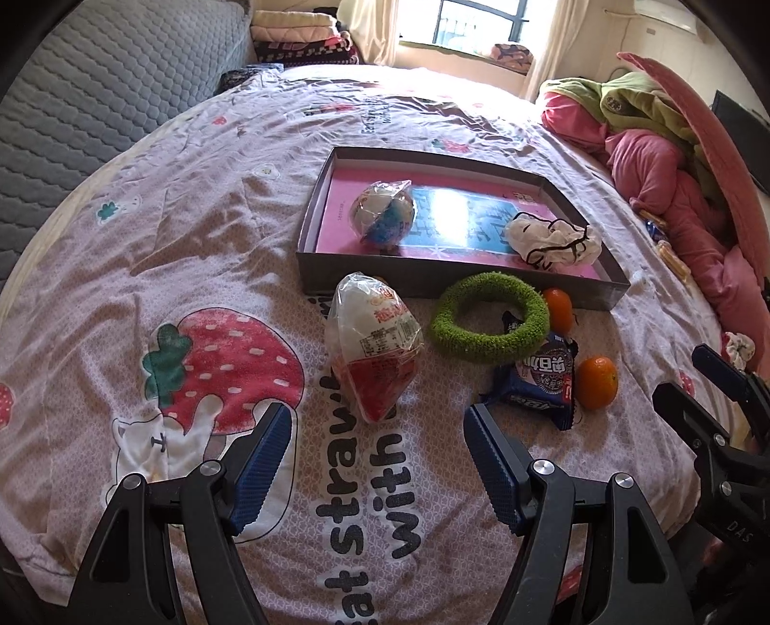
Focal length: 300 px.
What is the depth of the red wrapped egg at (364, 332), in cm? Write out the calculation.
Real size ≈ 6.3 cm
Edge pixels: (336, 287), (402, 392)
Size in the image = √((402 − 336)² + (392 − 287)²) = 124 px
Depth = focal length × real size ÷ size in the image = 300 × 6.3 ÷ 124 = 15.2 cm
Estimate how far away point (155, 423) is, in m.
0.143
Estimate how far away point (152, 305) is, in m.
0.180
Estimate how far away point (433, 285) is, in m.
0.213
